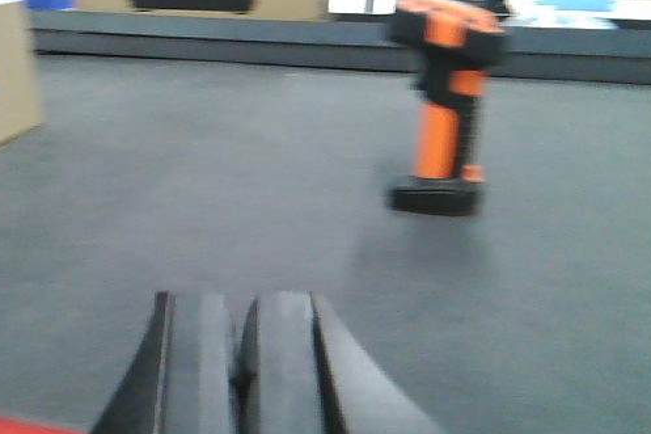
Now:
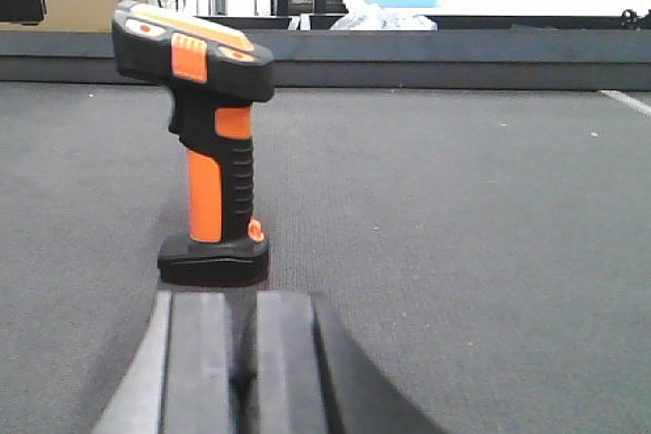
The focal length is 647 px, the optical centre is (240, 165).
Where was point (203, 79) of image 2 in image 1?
[451, 45]
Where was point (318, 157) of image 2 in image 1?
[510, 132]
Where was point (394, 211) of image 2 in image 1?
[587, 176]
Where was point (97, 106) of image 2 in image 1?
[301, 84]
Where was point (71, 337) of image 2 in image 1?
[333, 234]
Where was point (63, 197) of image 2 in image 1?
[295, 147]
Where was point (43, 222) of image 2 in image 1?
[286, 162]
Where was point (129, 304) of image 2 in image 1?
[370, 219]
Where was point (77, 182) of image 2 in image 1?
[303, 138]
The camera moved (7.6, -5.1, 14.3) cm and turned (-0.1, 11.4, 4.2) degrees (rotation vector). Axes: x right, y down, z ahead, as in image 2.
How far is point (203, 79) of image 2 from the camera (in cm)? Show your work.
Same point in image 1: (451, 45)
Lens distortion: small
With the camera's turn undone = (451, 45) rotated by (0.1, -11.4, -4.2) degrees = (307, 39)
Disparity in x = 307 − 203 = 104 px
Pixels from centre = 307 − 240 = 67 px
Depth = (focal length × move right − pixels from centre × move ahead) / disparity = (647 × 7.6 − 67 × 14.3) / 104 = (4917.2 − 958.1) / 104 = 3959.1 / 104 = 38.1 cm
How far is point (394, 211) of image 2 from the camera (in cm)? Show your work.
Same point in image 1: (587, 176)
Lens distortion: small
With the camera's turn undone = (587, 176) rotated by (0.1, -11.4, -4.2) degrees = (435, 155)
Disparity in y = 155 − 211 = -56 px
Pixels from centre = 155 − 165 = -10 px
Depth = (focal length × move down − pixels from centre × move ahead) / disparity = (647 × (-5.1) − (-10) × 14.3) / (-56) = (-3299.7 − (-143)) / (-56) = -3156.7 / (-56) = 56.4 cm
